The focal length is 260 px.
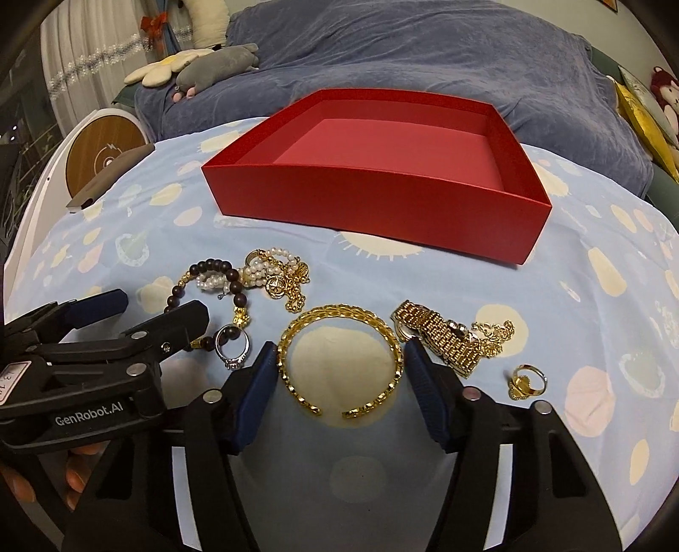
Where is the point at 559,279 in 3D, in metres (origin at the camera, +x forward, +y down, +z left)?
(0.137, 0.003, -0.156)

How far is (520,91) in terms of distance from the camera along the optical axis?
557 millimetres

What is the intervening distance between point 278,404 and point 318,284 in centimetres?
7.1

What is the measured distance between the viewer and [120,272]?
6.81 inches

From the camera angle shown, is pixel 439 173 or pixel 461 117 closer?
pixel 439 173

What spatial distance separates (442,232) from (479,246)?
0.083 feet

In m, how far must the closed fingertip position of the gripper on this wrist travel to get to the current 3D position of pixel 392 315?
0.03

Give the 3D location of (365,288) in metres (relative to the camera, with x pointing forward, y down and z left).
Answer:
(0.147, 0.007, -0.014)

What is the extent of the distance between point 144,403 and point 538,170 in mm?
387

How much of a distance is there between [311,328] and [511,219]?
4.93 inches

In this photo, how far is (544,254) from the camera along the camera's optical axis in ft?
0.50

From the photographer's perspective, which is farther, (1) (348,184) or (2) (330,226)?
(2) (330,226)

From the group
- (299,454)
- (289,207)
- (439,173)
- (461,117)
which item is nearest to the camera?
(299,454)

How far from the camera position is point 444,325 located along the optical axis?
118 mm

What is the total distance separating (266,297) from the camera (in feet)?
0.49

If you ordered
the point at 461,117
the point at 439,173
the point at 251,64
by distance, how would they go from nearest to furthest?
1. the point at 439,173
2. the point at 461,117
3. the point at 251,64

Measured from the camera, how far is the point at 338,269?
15.7 centimetres

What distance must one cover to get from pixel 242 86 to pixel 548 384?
42.95 inches

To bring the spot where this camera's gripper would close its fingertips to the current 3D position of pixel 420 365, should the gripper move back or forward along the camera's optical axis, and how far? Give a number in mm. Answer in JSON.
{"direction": "back", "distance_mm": 33}

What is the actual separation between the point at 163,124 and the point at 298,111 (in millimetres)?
1055

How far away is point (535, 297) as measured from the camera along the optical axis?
0.13 metres

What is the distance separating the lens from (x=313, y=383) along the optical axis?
114mm

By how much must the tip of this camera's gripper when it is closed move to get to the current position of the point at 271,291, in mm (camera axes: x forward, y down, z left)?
(19, -28, 40)

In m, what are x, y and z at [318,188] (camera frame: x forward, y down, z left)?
(0.154, -0.053, 0.013)

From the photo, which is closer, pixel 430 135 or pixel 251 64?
pixel 430 135

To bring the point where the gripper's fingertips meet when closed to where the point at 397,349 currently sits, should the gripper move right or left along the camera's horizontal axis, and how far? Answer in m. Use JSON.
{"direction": "right", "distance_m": 0.027}

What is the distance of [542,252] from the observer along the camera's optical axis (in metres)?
0.15
